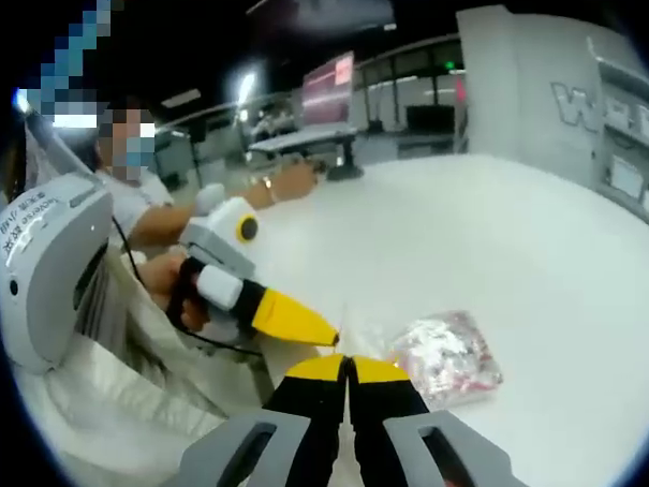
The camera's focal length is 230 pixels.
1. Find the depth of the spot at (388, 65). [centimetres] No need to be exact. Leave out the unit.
304
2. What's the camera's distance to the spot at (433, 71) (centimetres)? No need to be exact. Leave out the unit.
245
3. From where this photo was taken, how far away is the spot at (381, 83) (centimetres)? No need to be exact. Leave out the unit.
335
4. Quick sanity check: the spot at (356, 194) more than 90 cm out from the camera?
no
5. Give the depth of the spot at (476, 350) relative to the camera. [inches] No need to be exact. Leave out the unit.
4
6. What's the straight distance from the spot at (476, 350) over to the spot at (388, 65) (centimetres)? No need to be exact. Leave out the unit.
451
